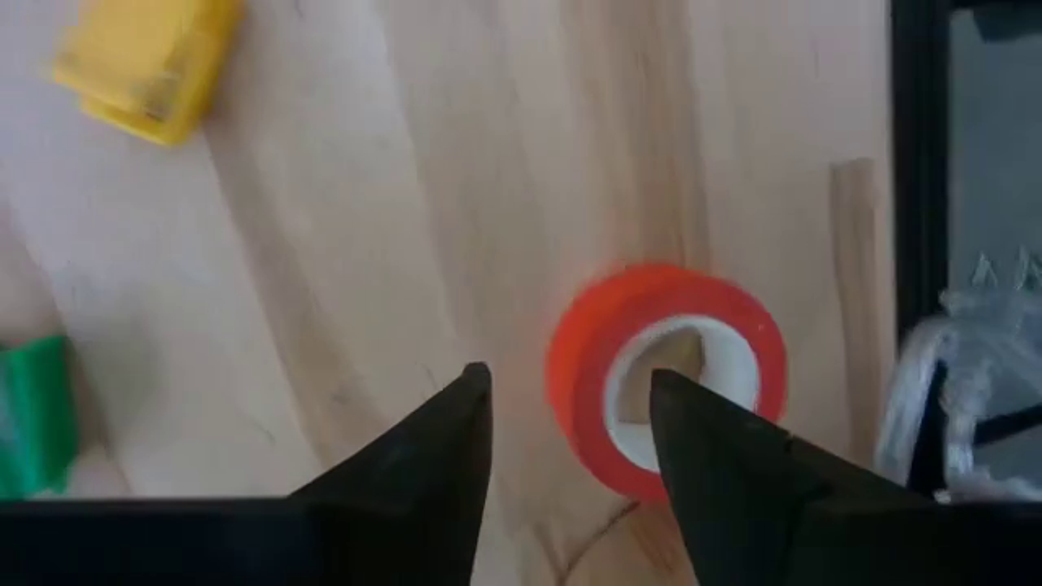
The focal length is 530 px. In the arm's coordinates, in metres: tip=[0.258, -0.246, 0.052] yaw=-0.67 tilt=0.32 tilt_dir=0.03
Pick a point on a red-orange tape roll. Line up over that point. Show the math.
Red-orange tape roll: pixel (591, 362)
Where the gripper would land: (544, 362)
Gap right in the image ≈ 0.008 m
Gap up in the image ≈ 0.003 m
Image right, in the arm's axes = (cos(yaw), sin(yaw)) = (cos(-0.67), sin(-0.67)) = (0.784, -0.621)
Image up, in the arm's axes = (-sin(yaw), cos(yaw)) = (0.621, 0.784)
Move = gap right × image right + gap up × image up = 0.008 × (0.784, -0.621) + 0.003 × (0.621, 0.784) = (0.008, -0.003) m
Goal = tip + move = (0.258, -0.246) + (0.008, -0.003) = (0.266, -0.249) m
Length of the move = √(0.008² + (-0.003)²) = 0.009 m
Already lined up (within 0.02 m)? 0.009 < 0.02, so yes
